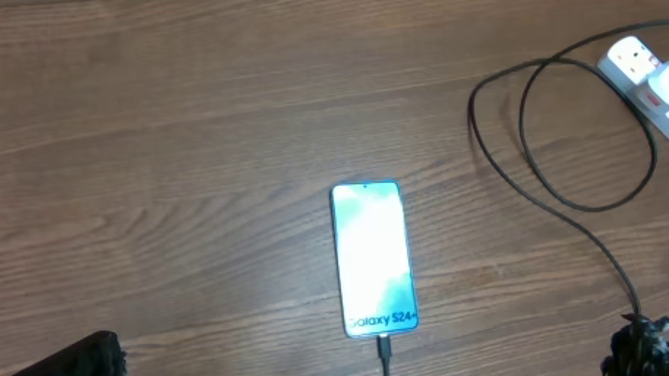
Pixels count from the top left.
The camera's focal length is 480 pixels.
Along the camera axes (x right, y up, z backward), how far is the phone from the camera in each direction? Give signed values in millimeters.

(17, -50, -500)

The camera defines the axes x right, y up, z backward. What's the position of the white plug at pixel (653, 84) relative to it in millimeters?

(359, 127, -567)

